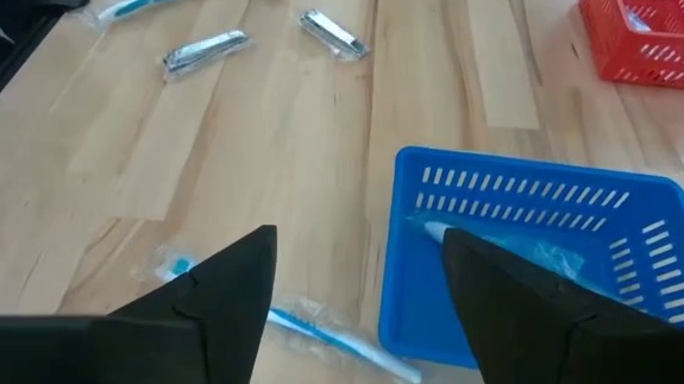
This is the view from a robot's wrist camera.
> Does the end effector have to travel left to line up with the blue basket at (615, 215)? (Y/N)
N
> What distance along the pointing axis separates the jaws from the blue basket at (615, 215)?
11.2 cm
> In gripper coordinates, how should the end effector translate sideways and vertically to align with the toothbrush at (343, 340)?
left 0.4 cm, down 10.7 cm
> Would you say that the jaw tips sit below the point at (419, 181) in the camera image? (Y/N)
Y
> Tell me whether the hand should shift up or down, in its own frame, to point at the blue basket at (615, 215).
down
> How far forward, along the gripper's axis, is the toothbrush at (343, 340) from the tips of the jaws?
7.3 cm
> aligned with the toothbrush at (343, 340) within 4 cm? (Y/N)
N
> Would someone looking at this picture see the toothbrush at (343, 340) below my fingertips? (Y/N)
Y
